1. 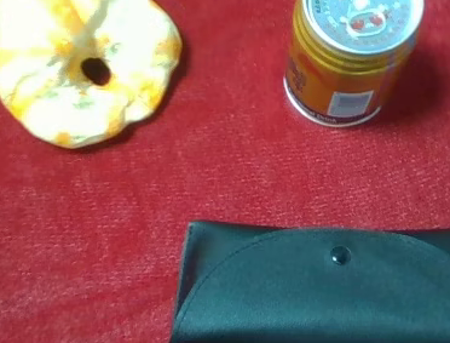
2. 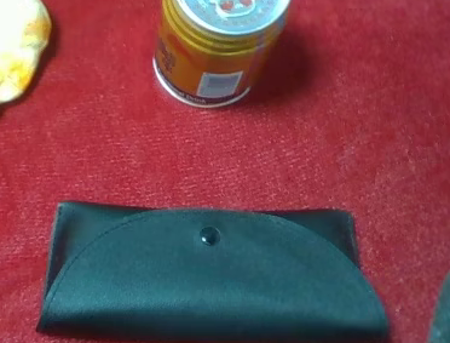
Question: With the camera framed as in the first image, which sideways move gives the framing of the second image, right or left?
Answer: Right

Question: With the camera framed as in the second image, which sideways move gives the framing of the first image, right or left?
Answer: Left

